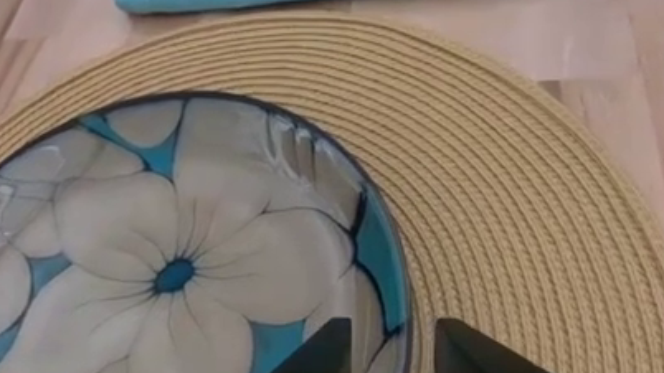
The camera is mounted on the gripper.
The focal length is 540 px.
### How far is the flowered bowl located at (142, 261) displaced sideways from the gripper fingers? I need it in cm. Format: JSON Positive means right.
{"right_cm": -9.4}

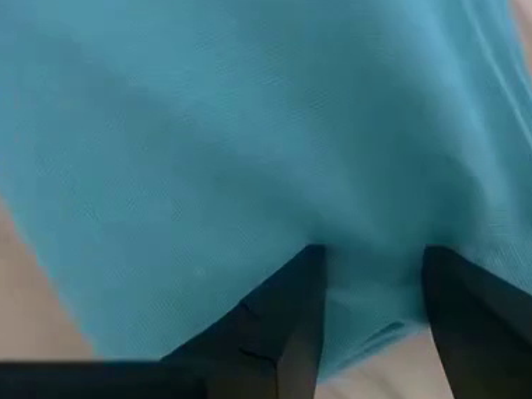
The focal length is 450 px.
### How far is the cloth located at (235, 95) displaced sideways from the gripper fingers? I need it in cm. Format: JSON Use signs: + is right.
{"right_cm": -3.2}

